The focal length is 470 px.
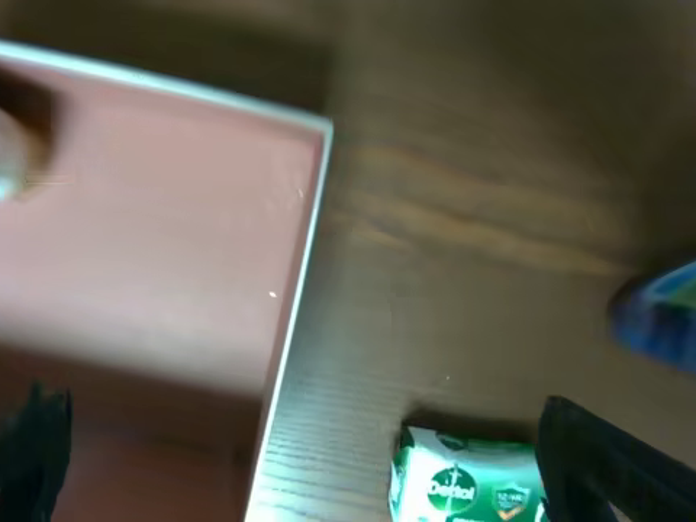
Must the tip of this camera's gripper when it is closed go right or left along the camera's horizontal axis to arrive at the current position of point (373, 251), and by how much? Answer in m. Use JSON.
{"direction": "right", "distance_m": 0.023}

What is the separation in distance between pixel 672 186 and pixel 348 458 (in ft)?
0.800

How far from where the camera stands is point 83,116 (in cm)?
23.8

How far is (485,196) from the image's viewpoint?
0.271m

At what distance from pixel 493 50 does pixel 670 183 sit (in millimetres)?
127

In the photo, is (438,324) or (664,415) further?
(664,415)

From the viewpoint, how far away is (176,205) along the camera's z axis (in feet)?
0.821

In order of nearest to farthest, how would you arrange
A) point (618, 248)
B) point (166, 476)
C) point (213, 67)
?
point (213, 67) → point (166, 476) → point (618, 248)

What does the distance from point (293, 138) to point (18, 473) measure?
208 mm

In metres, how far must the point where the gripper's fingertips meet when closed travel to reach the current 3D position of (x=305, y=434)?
0.196

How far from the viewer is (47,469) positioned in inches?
3.24

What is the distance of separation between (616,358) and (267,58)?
26.6cm

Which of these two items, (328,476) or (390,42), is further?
(328,476)

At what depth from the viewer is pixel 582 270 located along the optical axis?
28.5 centimetres

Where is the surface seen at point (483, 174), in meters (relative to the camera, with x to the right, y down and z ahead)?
(0.075, -0.048, 0.270)

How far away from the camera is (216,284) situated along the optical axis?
0.259m

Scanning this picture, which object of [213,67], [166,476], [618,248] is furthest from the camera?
[618,248]

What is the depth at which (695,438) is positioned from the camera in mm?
309

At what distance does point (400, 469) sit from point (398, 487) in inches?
0.43

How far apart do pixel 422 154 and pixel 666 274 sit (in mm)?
155

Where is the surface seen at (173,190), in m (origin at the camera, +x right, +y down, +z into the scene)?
(-0.096, -0.038, 0.249)

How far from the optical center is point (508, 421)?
292mm

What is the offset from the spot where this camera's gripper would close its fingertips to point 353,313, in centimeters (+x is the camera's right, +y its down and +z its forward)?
(1.2, -0.4, 17.7)

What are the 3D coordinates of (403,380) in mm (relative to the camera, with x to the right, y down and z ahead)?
(32, 70, 281)

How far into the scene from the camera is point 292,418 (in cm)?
27.6

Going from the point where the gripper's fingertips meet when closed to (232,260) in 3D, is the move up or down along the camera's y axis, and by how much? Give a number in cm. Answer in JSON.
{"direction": "up", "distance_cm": 3.5}

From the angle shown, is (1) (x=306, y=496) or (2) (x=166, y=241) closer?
(2) (x=166, y=241)
